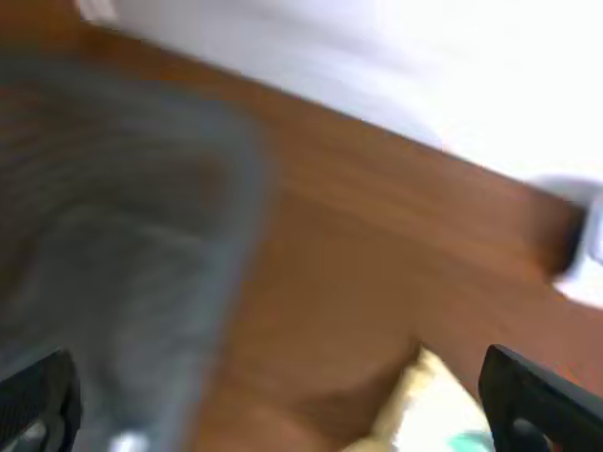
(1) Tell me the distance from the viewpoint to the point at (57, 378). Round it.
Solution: 8cm.
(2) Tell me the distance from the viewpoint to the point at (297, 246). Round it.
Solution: 54cm.
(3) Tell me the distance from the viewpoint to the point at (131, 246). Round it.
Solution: 49cm.
